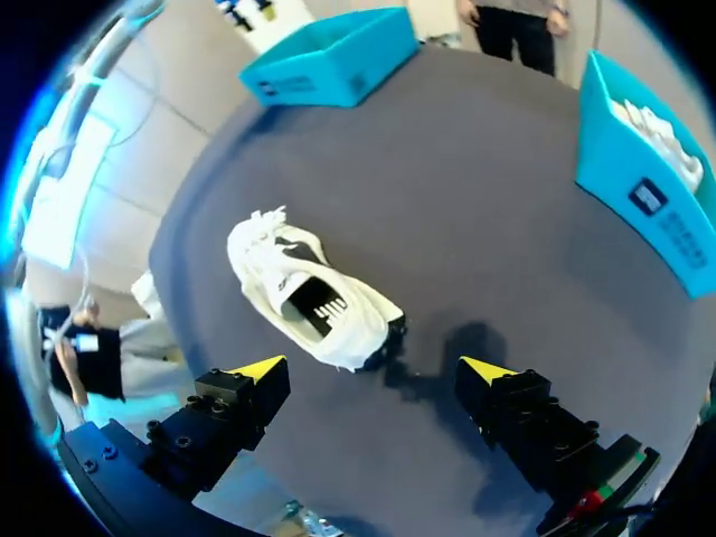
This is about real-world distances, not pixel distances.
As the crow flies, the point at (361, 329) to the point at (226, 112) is 192.1 centimeters.
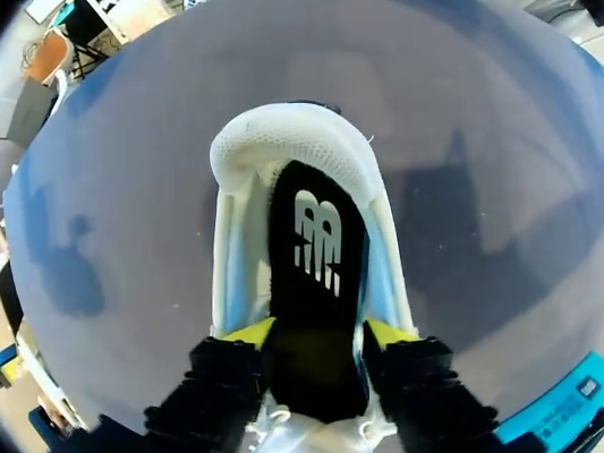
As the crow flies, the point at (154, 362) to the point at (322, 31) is 38.0 centimeters.
